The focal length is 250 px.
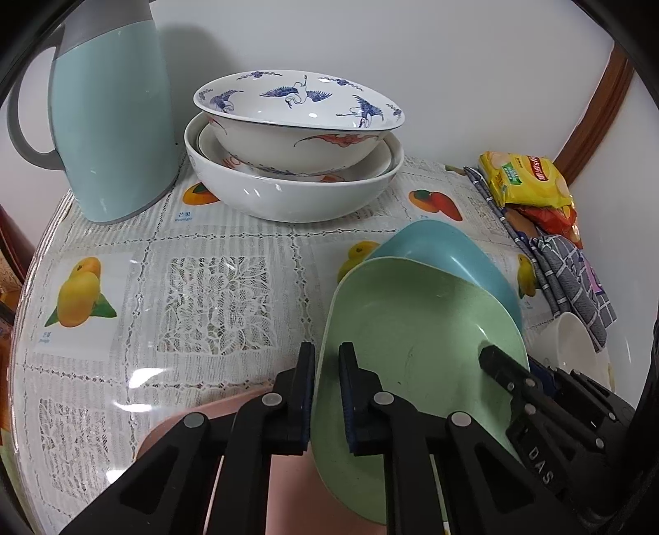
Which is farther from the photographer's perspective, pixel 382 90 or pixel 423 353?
pixel 382 90

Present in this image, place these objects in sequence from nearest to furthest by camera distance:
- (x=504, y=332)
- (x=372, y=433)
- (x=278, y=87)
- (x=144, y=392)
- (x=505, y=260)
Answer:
1. (x=372, y=433)
2. (x=144, y=392)
3. (x=504, y=332)
4. (x=278, y=87)
5. (x=505, y=260)

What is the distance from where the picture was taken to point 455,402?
133 millimetres

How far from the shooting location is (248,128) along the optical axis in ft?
0.423

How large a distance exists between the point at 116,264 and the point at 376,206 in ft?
0.826

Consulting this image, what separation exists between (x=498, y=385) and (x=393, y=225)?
0.172 meters

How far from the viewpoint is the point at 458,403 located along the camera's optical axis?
133mm

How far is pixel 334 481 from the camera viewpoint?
0.084m

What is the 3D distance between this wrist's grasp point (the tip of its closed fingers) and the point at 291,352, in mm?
32

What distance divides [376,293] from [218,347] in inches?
4.10

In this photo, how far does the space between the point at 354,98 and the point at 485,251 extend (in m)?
0.226

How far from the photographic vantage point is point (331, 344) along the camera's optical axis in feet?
0.413

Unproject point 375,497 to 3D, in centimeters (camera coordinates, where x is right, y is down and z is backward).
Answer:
(2.3, 9.7, -8.4)

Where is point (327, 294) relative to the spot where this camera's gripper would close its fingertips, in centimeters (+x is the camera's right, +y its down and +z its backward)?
(0.2, -2.9, -5.0)

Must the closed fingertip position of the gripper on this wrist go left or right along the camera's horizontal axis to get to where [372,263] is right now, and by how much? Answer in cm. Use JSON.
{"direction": "right", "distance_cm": 2.7}

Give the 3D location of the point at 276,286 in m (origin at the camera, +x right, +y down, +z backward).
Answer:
(-0.034, 0.000, -0.176)

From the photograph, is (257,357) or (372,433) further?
(257,357)

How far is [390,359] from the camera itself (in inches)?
5.47

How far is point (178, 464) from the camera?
45 mm

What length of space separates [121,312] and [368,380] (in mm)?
171

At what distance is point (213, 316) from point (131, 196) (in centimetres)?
14.8

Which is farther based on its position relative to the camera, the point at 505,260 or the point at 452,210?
the point at 452,210

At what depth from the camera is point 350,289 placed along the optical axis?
0.142 m

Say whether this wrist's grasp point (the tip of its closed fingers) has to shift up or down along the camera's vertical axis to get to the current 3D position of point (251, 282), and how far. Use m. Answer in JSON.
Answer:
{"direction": "up", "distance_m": 0.037}

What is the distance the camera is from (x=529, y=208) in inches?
12.76

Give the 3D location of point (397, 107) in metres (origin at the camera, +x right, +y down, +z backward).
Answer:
(0.066, -0.164, -0.183)

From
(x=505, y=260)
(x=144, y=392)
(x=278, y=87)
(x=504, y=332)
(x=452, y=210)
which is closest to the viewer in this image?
(x=144, y=392)
